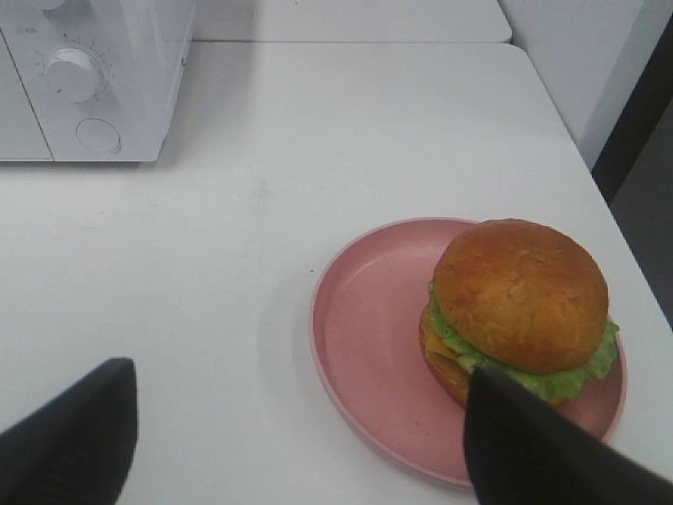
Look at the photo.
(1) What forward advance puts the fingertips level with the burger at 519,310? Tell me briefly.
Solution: 7.3 inches or so.
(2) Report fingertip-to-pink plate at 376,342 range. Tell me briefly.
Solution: 11.3 inches away.
